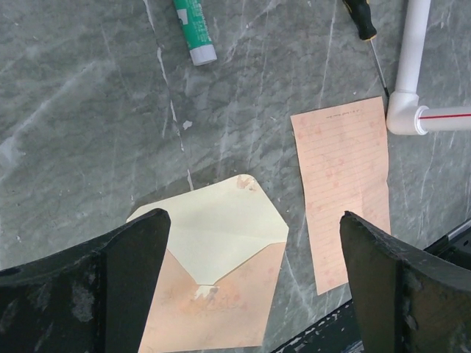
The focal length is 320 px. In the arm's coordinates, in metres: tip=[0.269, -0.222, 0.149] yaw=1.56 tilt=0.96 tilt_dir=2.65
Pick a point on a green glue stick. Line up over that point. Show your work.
Green glue stick: at (194, 26)
Going straight down, the gripper lands at: (167, 188)
Gap right in the image ≈ 0.015 m
Gap up in the image ≈ 0.127 m
Image right, in the arm's axes = (cos(yaw), sin(yaw)) = (cos(1.56), sin(1.56)) = (0.011, 1.000)
Image up, in the arm's axes = (-sin(yaw), cos(yaw)) = (-1.000, 0.011)
Move = gap right × image right + gap up × image up = 0.015 × (0.011, 1.000) + 0.127 × (-1.000, 0.011) = (-0.127, 0.016) m
Goal = tip + move = (0.269, -0.222) + (-0.127, 0.016) = (0.142, -0.206) m
Length of the move = √((-0.127)² + 0.016²) = 0.128 m
Lined up already (within 0.02 m)? 0.128 ≥ 0.02, so no
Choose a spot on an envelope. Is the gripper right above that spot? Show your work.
Envelope: at (229, 229)
Going straight down, the gripper lands at: (167, 188)
Gap right in the image ≈ 0.056 m
Gap up in the image ≈ -0.041 m
Image right, in the arm's axes = (cos(yaw), sin(yaw)) = (cos(1.56), sin(1.56)) = (0.011, 1.000)
Image up, in the arm's axes = (-sin(yaw), cos(yaw)) = (-1.000, 0.011)
Move = gap right × image right + gap up × image up = 0.056 × (0.011, 1.000) + (-0.041) × (-1.000, 0.011) = (0.042, 0.056) m
Goal = tip + move = (0.269, -0.222) + (0.042, 0.056) = (0.311, -0.166) m
Length of the move = √(0.042² + 0.056²) = 0.070 m
Lined up (within 0.02 m)? 0.070 ≥ 0.02, so no
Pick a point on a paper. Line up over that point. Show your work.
Paper: at (339, 132)
Going straight down, the gripper lands at: (167, 188)
Gap right in the image ≈ 0.185 m
Gap up in the image ≈ 0.055 m
Image right, in the arm's axes = (cos(yaw), sin(yaw)) = (cos(1.56), sin(1.56)) = (0.011, 1.000)
Image up, in the arm's axes = (-sin(yaw), cos(yaw)) = (-1.000, 0.011)
Move = gap right × image right + gap up × image up = 0.185 × (0.011, 1.000) + 0.055 × (-1.000, 0.011) = (-0.053, 0.186) m
Goal = tip + move = (0.269, -0.222) + (-0.053, 0.186) = (0.216, -0.036) m
Length of the move = √((-0.053)² + 0.186²) = 0.193 m
Lined up already (within 0.02 m)? 0.193 ≥ 0.02, so no
